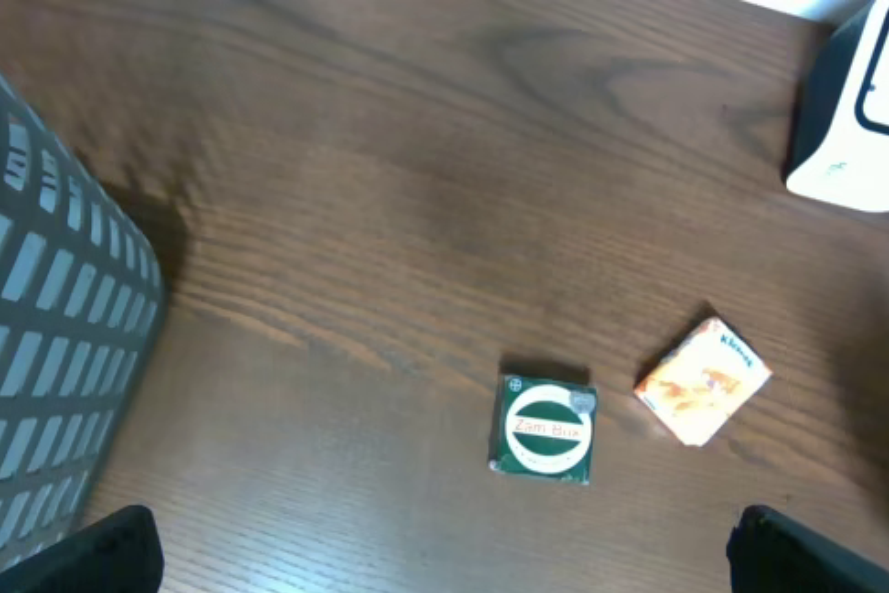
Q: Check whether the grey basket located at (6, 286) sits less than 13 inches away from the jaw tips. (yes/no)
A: Yes
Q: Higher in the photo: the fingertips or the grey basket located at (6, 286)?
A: The grey basket located at (6, 286)
